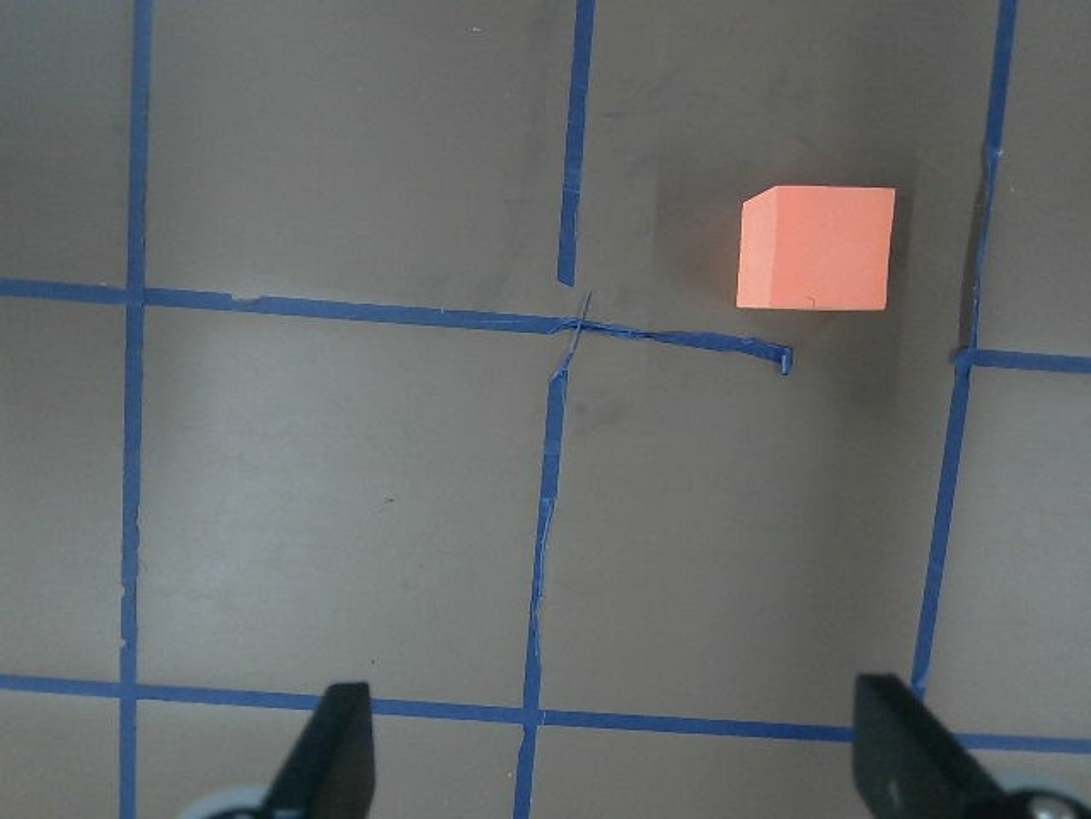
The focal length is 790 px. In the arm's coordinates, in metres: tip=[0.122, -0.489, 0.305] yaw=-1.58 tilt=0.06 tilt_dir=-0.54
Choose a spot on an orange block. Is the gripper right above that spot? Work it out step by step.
Orange block: at (815, 243)
Going straight down, the gripper lands at: (559, 481)
Gap right in the picture ≈ 0.129 m
Gap up in the picture ≈ 0.126 m
Picture right, in the arm's axes = (cos(yaw), sin(yaw)) = (cos(-1.58), sin(-1.58)) = (-0.009, -1.000)
Picture up, in the arm's axes = (-sin(yaw), cos(yaw)) = (1.000, -0.009)
Move = gap right × picture right + gap up × picture up = 0.129 × (-0.009, -1.000) + 0.126 × (1.000, -0.009) = (0.125, -0.130) m
New position = tip + move = (0.122, -0.489) + (0.125, -0.130) = (0.247, -0.619) m
Distance to move = √(0.125² + (-0.130)²) = 0.180 m
Lined up (within 0.02 m)? 0.180 ≥ 0.02, so no
